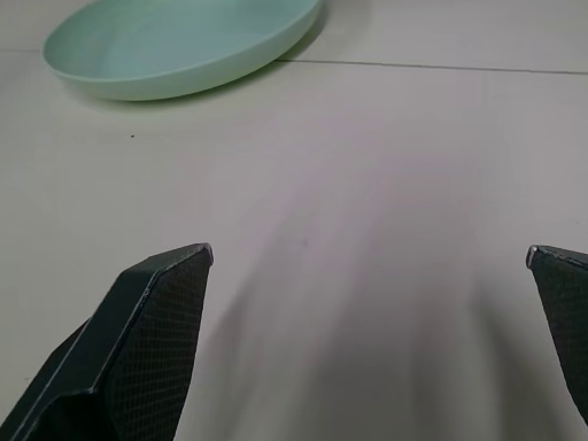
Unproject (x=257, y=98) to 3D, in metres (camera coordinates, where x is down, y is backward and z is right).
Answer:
(-0.067, -0.251, -0.020)

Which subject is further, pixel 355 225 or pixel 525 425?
pixel 355 225

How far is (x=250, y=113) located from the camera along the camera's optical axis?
242mm

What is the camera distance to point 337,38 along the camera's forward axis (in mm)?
287

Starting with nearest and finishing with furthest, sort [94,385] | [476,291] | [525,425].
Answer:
[94,385] < [525,425] < [476,291]

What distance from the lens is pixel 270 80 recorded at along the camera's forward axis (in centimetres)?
26.2

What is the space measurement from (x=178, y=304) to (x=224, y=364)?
6.7cm

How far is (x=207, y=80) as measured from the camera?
25.1 cm

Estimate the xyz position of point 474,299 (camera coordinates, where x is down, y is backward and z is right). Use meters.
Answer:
(0.025, -0.141, 0.057)

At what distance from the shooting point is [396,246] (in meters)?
0.163

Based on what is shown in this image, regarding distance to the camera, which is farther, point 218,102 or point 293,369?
point 218,102

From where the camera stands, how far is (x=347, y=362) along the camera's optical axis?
5.34 inches

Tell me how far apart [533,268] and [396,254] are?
0.062 meters

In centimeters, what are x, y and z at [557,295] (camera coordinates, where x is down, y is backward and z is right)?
(1.5, -9.0, 5.3)

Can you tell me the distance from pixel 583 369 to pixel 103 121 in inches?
10.20

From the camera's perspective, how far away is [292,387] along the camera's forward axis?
0.133 metres

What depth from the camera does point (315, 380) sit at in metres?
0.133

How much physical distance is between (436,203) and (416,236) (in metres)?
0.019

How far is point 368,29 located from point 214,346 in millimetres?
228

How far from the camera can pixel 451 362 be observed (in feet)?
0.421

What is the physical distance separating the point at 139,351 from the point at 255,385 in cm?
7.6

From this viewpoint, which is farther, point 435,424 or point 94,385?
point 435,424

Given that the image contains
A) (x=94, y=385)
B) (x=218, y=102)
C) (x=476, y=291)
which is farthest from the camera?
(x=218, y=102)
